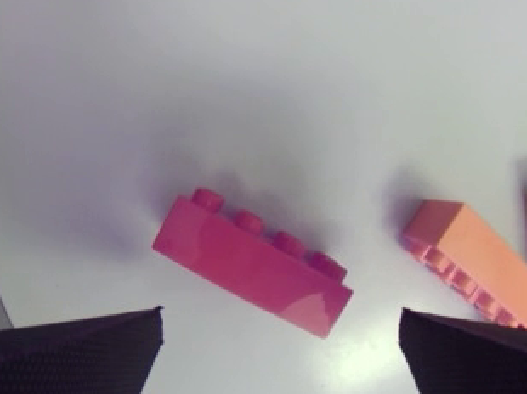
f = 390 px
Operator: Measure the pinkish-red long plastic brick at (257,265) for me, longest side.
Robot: Around 0.062 meters long.
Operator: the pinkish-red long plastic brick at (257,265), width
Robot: That'd be about 0.020 meters.
